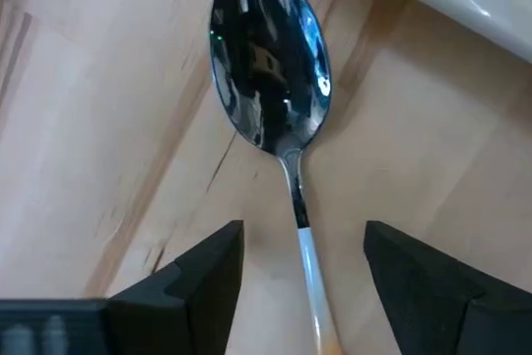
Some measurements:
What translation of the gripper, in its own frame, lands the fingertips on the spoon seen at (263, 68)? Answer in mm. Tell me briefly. Go 15 millimeters to the left, 54 millimeters up and 5 millimeters back.
